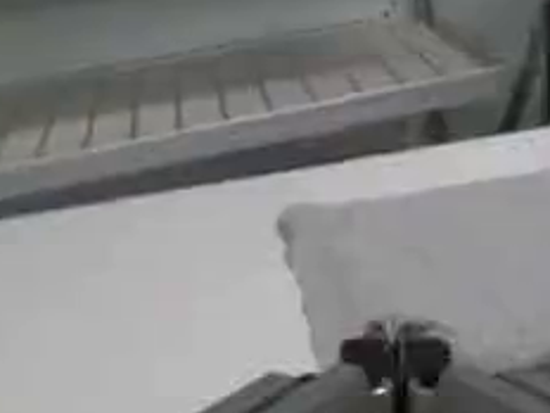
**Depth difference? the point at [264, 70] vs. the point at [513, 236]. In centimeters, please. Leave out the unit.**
69.4

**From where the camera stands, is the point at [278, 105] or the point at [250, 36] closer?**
point at [278, 105]

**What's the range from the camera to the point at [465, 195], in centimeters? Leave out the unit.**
54.1

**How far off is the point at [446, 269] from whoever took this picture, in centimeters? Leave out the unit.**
46.3

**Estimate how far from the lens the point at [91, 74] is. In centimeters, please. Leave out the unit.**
128.6

